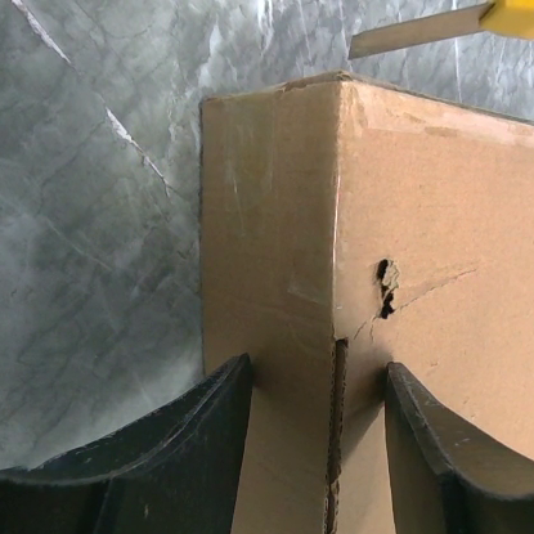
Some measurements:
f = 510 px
1. How far to go forward till I'm level with the box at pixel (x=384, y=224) (centimeters)? Tell me briefly.
2.0 centimetres more.
2. how much further does the gripper need to advance to be level with the yellow utility knife
I need it in centimeters. Tell me briefly.
Looks like 0.7 centimetres.
3. From the jaws, how far left or right is the box (centimeters)? Tell me briefly.
1.8 centimetres right, approximately.
